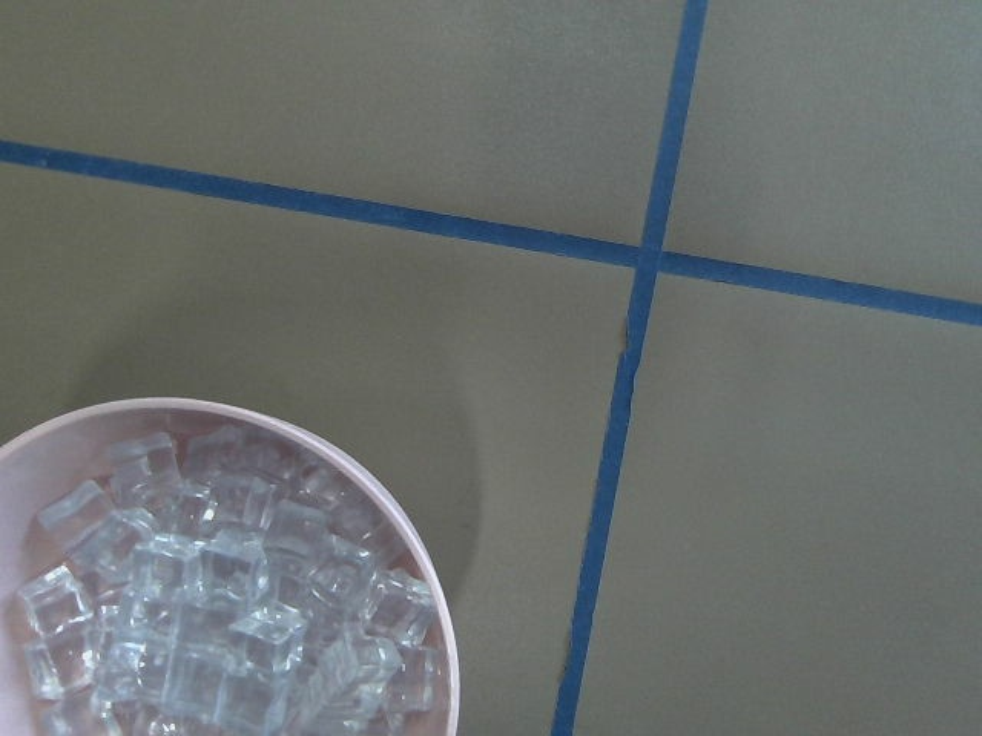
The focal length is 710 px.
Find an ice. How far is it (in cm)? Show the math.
Location: (69, 520)
Endpoints: (51, 534), (102, 488)
Span in pixels = sqrt((102 - 51)^2 + (534 - 488)^2) = 69 px
Actual span ≈ 2.7 cm
Depth = focal length * actual span / span in pixels = 710 * 2.7 / 69 = 27.8 cm
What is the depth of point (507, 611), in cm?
34.2
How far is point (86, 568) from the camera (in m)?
0.29
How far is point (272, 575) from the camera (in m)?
0.28
